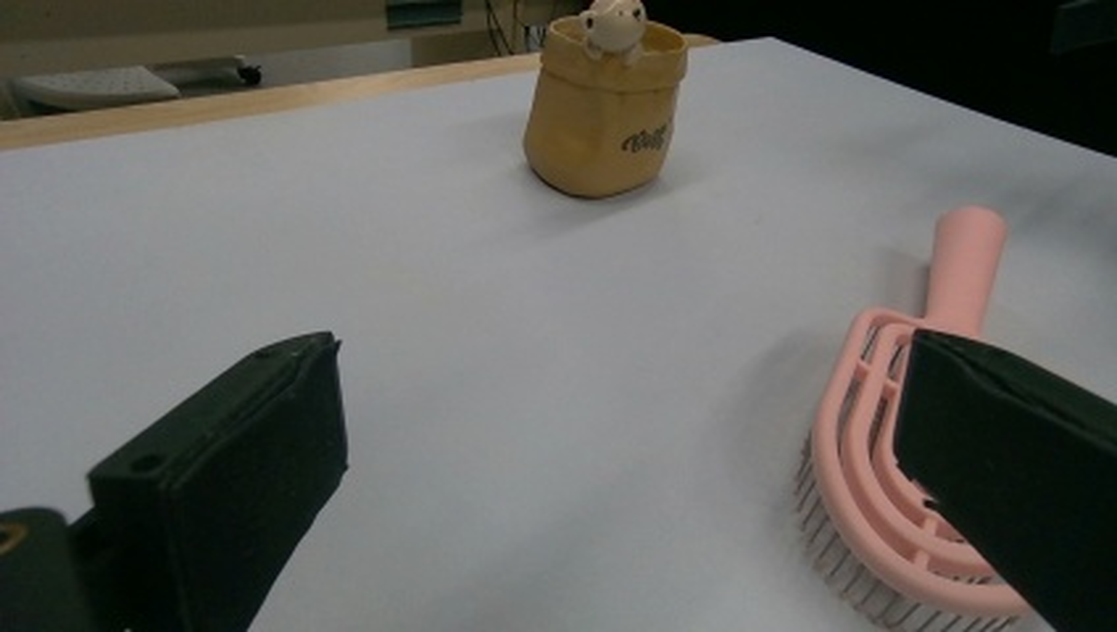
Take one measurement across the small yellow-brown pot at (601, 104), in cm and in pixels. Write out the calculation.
Actual size: about 7.5 cm
Opposite edges: (536, 93), (673, 120)
Size in the image = sqrt((673 - 536)^2 + (120 - 93)^2) = 140 px
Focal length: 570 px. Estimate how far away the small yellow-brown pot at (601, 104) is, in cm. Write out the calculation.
Depth = focal length * actual size / size in the image = 570 * 7.5 / 140 = 30.5 cm
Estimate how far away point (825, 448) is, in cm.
16.0
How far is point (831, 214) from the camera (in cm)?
33.6
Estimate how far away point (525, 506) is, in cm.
16.9
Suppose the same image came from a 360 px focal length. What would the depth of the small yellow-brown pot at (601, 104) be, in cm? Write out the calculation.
Depth = focal length * actual size / size in the image = 360 * 7.5 / 140 = 19.3 cm
